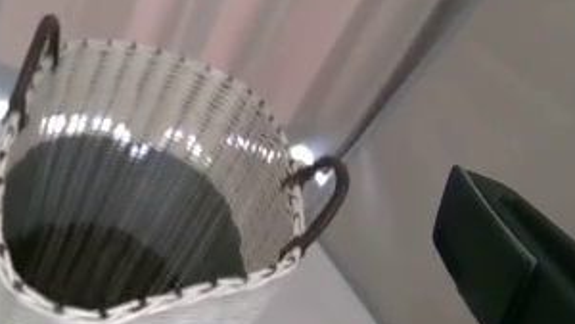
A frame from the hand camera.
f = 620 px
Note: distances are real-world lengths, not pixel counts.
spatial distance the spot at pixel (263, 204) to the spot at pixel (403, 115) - 0.74m
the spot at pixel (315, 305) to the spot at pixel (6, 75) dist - 0.84m
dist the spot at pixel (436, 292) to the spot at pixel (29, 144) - 0.89m
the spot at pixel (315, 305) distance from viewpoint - 1.31m
